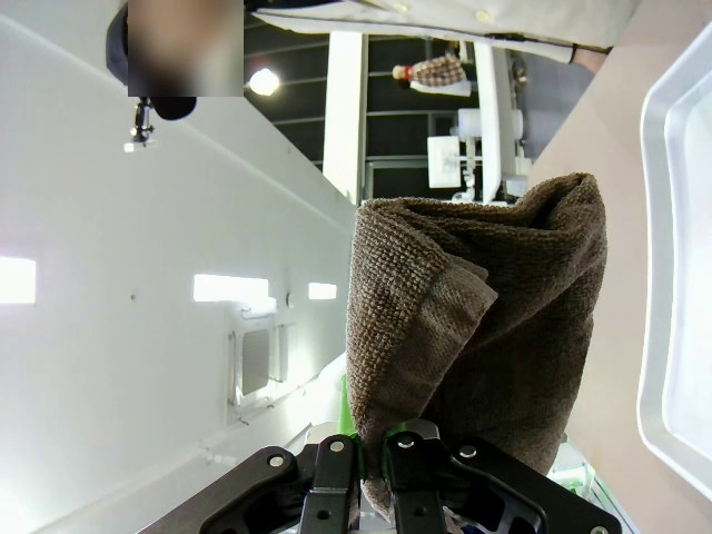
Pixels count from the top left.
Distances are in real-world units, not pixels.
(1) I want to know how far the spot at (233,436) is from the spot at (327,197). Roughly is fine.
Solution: 122 in
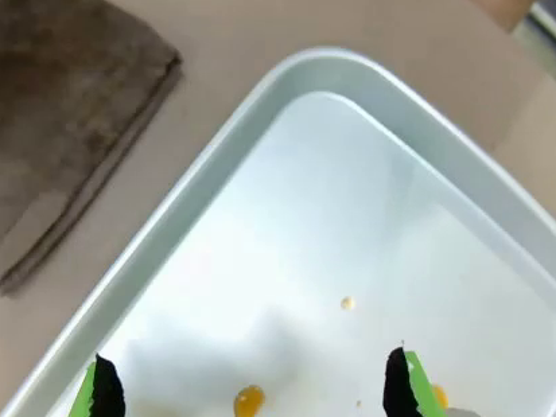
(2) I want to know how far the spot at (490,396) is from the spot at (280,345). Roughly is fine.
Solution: 6 in
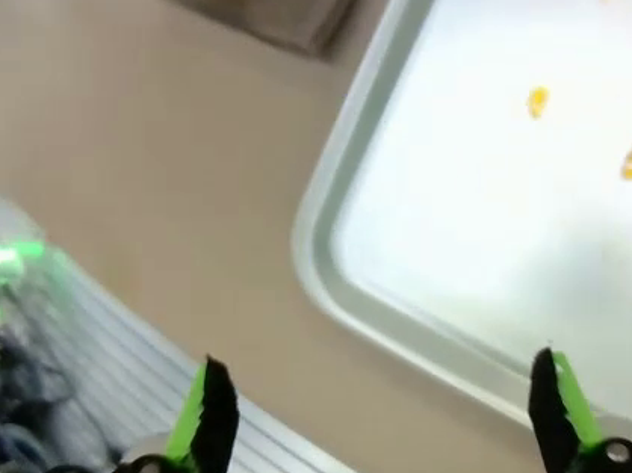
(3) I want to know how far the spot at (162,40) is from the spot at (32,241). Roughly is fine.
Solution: 18 in
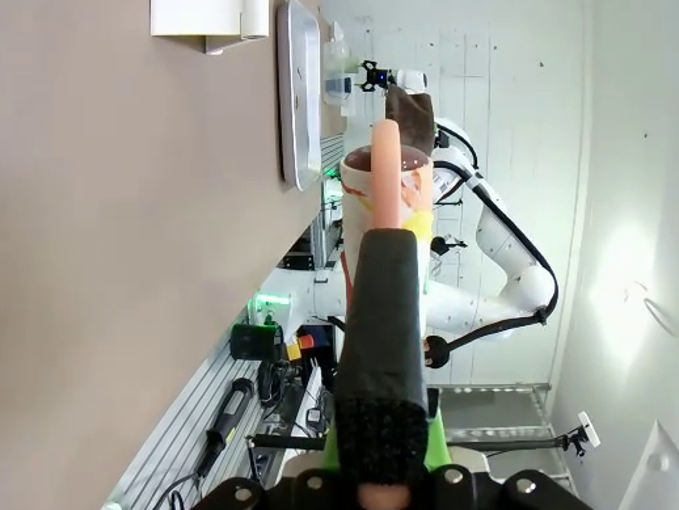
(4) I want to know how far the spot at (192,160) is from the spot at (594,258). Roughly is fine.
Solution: 143 in
